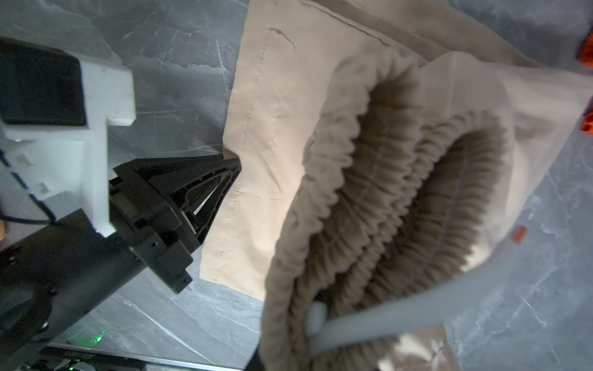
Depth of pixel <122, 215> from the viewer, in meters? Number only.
0.126
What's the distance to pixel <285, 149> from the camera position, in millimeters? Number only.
213
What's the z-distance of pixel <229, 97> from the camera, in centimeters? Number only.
20.2
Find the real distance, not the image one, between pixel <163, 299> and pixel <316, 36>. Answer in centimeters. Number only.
36.1
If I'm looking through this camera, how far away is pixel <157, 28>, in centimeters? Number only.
18.6
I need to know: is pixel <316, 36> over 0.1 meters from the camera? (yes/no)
yes
